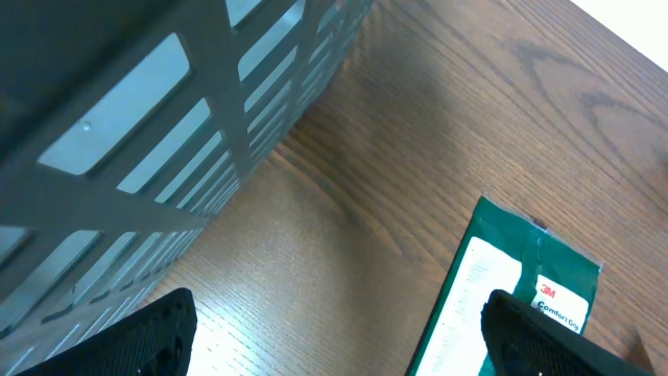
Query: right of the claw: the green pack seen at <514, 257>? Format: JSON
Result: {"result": true}
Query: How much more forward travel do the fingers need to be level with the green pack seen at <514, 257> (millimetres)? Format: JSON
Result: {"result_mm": 176}
